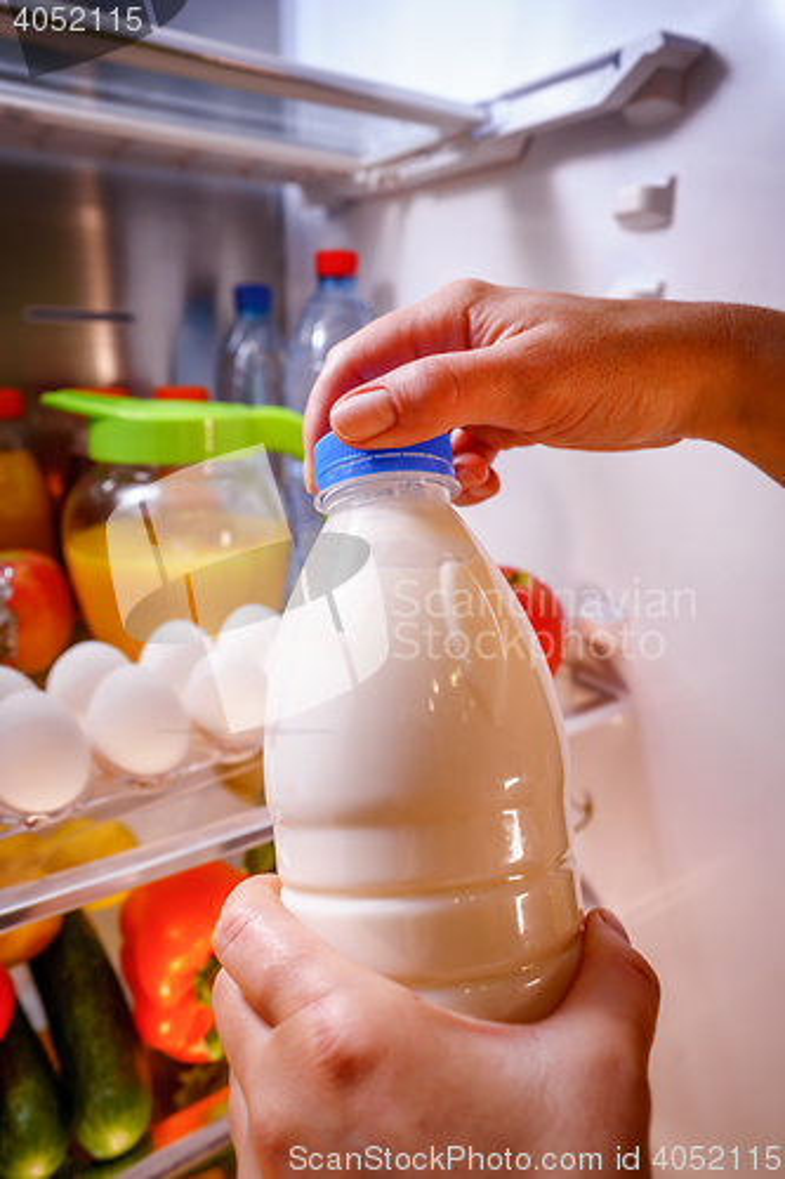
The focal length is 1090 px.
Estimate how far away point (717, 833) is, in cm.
59.8
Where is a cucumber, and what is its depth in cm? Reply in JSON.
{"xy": [95, 1041], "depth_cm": 57.0}
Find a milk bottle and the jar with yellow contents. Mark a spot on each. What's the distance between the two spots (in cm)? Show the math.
Milk bottle: at (420, 751), depth ≈ 35.5 cm
Jar with yellow contents: at (175, 512), depth ≈ 56.0 cm
Difference in the image plane ≈ 15.2 cm
Depth difference = 56.0 − 35.5 = 20.5 cm
Distance = √(difference in the image plane² + depth difference²) = √(15.2² + 20.5²) = 25.5 cm
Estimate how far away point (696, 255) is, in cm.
56.6
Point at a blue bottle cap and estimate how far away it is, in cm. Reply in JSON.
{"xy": [380, 460], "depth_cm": 38.7}
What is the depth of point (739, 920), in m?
0.594
